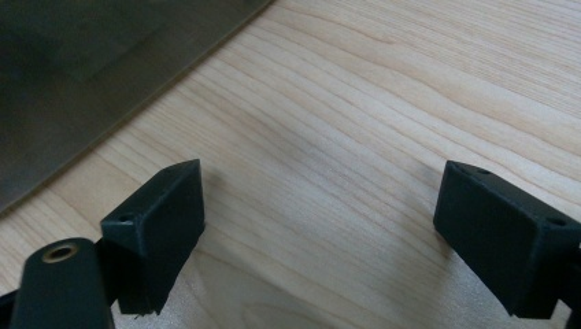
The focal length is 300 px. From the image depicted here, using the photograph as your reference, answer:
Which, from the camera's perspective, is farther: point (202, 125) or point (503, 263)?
point (202, 125)

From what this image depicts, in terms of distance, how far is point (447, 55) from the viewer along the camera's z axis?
13.8cm

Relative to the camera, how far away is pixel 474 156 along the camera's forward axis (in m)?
0.113

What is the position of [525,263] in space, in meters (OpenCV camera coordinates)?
(0.049, 0.021, 0.061)

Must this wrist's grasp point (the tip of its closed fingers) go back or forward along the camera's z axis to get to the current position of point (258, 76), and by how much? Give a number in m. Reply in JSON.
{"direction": "forward", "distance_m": 0.022}

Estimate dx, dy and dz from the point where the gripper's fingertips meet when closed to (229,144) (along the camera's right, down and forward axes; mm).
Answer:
(-33, -14, 5)

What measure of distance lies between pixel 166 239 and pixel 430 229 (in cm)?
8.2

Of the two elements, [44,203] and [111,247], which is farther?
[44,203]

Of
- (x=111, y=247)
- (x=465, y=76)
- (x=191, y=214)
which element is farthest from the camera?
(x=465, y=76)

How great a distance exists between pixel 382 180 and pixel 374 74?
0.052 meters

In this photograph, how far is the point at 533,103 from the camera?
0.124 metres

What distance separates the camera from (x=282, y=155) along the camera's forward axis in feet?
0.376

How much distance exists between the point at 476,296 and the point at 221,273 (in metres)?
0.079

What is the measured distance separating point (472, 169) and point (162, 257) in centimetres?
8.2

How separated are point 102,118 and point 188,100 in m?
0.036

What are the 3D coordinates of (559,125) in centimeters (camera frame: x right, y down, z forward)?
(10.8, -1.6, 11.9)

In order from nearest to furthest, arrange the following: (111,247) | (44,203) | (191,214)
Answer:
(111,247) < (191,214) < (44,203)

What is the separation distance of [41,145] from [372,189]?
12.8 centimetres

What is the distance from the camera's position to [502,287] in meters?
0.066

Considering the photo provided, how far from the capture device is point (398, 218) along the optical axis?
0.102 metres

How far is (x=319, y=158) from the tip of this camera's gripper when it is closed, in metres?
0.009

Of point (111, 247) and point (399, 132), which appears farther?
point (399, 132)

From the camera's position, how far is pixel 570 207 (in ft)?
0.337

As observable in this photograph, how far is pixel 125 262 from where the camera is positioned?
0.202ft

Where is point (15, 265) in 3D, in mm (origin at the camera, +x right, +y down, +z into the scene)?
(-89, 33, 96)

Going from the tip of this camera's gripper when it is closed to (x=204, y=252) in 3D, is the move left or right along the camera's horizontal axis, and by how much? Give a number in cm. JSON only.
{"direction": "left", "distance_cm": 3.7}

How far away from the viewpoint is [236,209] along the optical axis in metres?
0.105
